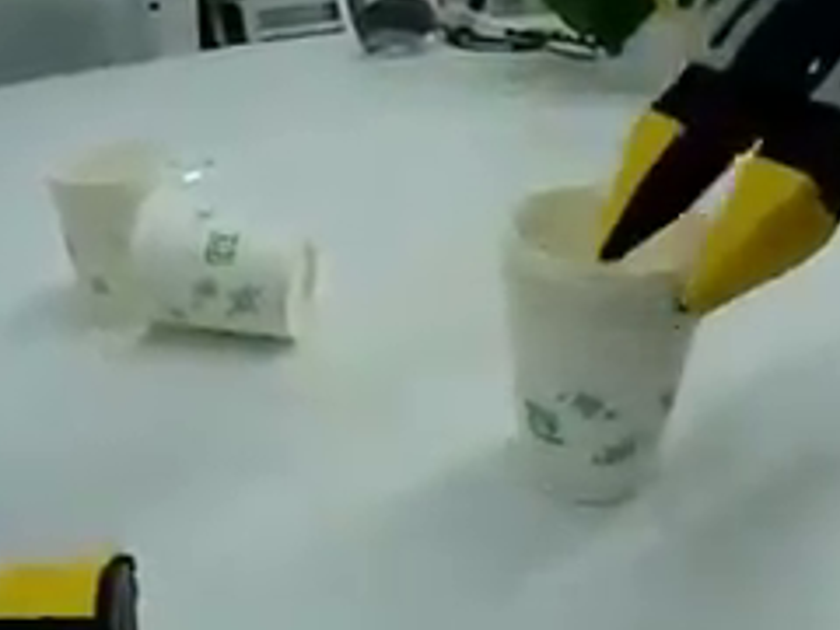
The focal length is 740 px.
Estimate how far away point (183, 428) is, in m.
0.286
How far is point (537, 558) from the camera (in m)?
0.237
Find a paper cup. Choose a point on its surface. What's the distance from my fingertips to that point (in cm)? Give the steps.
Where the fingertips would meet: pixel (512, 496), depth ≈ 12.4 cm
Paper cup: pixel (600, 334), depth ≈ 22.4 cm
Ahead = object depth − fingertip depth = 22.4 − 12.4 = 10.0 cm
Right of the fingertips ≈ 2.5 cm
Down from the fingertips ≈ -1.3 cm
Straight-line distance = √(ahead² + right² + down²) = √(10.0² + 2.5² + (-1.3)²) = 10.4 cm
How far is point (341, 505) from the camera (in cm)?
25.5
